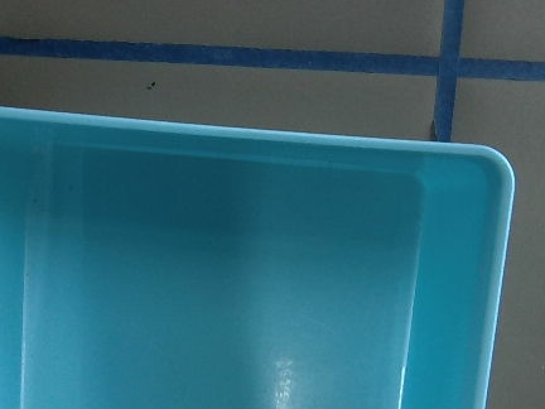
Estimate the distance between the camera and pixel (250,163). No need to be exact.
326 mm
Range to pixel (486,288)? No need to be exact.
231 mm
how far away is pixel (486,288) from pixel (250,163)
No need to be exact.
147 mm
How far does the camera sit from pixel (107,235)? No need to be exact.
331 mm
Could you work out the distance between pixel (405,373) and pixel (61,91)? No need to be exact.
251 mm
From the camera's point of view, is pixel (405,373) more than 700 mm away?
No
Camera distance of pixel (506,134)? No need to be exact.
322 mm
